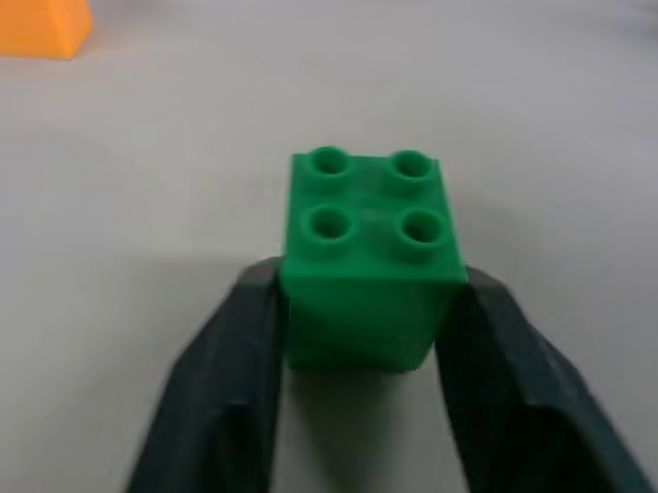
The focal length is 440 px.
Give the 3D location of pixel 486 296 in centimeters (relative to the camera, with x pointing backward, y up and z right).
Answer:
(-7.5, -0.9, 2.7)

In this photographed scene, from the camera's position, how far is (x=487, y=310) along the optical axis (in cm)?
7.1

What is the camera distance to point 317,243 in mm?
74

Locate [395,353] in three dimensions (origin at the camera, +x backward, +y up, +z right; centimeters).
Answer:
(-9.6, -2.3, 1.4)

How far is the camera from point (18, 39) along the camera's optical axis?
0.571 feet

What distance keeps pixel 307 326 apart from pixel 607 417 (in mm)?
51

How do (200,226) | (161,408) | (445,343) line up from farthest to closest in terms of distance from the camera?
(200,226) → (445,343) → (161,408)

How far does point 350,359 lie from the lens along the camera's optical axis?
0.092 m

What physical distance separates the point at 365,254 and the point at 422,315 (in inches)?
0.67

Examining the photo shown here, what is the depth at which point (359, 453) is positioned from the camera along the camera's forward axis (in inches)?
3.35

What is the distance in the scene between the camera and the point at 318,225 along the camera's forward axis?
81 millimetres

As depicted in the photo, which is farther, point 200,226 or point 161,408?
point 200,226

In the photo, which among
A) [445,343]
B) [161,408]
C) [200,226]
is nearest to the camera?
[161,408]

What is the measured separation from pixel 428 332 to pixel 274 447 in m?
0.036

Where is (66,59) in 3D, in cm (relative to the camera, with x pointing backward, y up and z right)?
(-18.2, 7.8, -11.0)

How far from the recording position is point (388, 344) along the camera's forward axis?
92mm

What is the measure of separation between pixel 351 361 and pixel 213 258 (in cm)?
4.6

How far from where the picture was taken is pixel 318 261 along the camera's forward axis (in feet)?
0.251

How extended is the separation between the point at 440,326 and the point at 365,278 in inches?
0.88

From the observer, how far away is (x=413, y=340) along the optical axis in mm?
91

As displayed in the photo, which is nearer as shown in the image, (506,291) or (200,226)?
(506,291)

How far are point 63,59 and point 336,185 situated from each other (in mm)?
163

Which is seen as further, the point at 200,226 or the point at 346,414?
the point at 200,226
